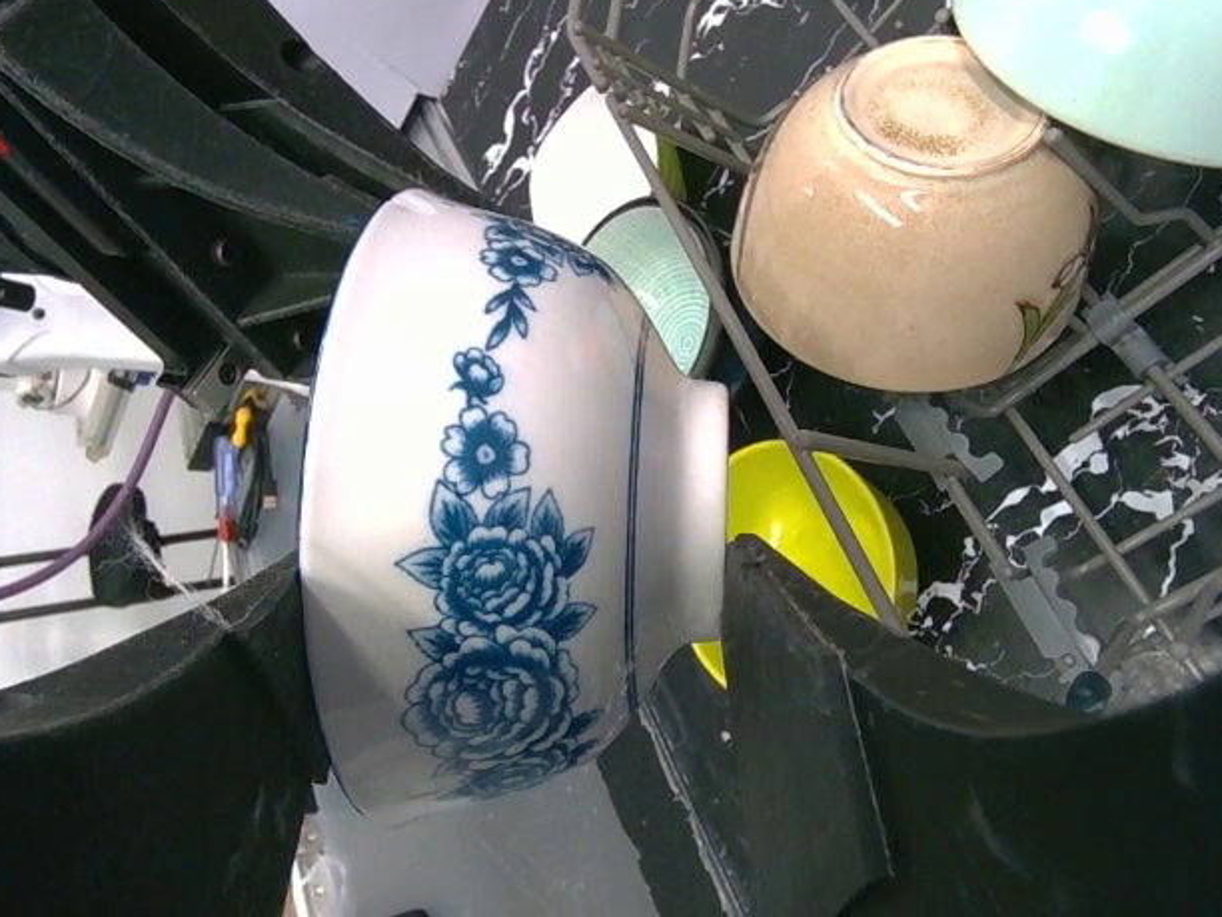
the patterned bowl at pixel column 514, row 498 measured length - 4 inches
the yellow bowl at pixel column 771, row 502 distance to camera - 16 inches
depth of the patterned bowl at pixel column 514, row 498 - 5 inches
